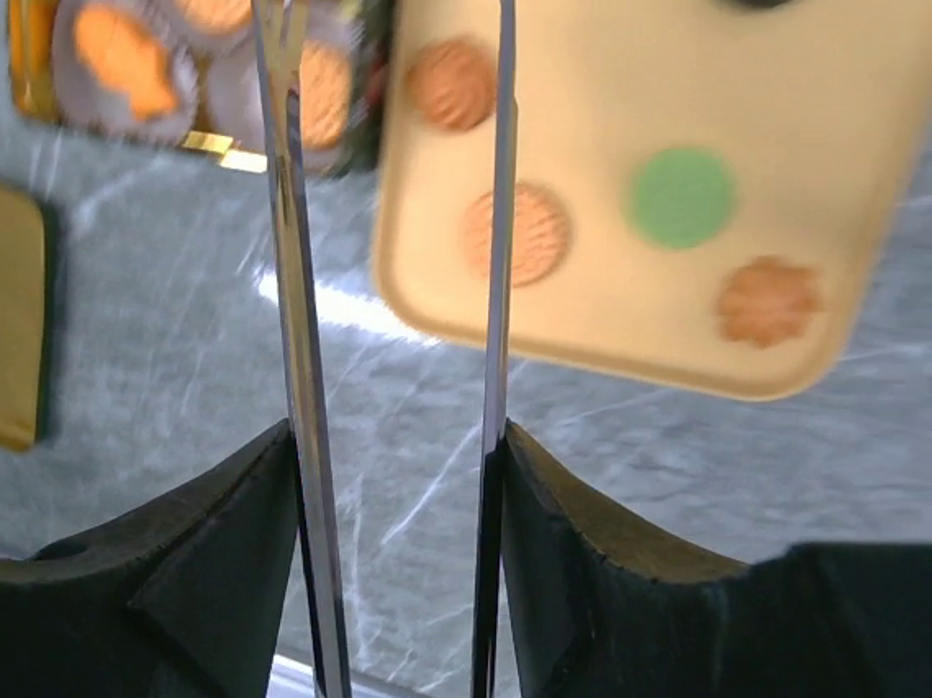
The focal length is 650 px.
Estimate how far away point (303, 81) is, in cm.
28.2
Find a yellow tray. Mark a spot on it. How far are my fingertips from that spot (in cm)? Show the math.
Where the fingertips would meet: at (397, 435), depth ≈ 14.9 cm
Yellow tray: at (809, 89), depth ≈ 26.8 cm
Forward = object depth - fingertip depth = 26.8 - 14.9 = 11.9 cm
Right of the fingertips ≈ 16.9 cm
Down from the fingertips ≈ -13.0 cm
Straight-line distance = √(forward² + right² + down²) = √(11.9² + 16.9² + (-13.0)²) = 24.4 cm
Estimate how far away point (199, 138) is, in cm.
31.4
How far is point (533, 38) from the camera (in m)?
0.287
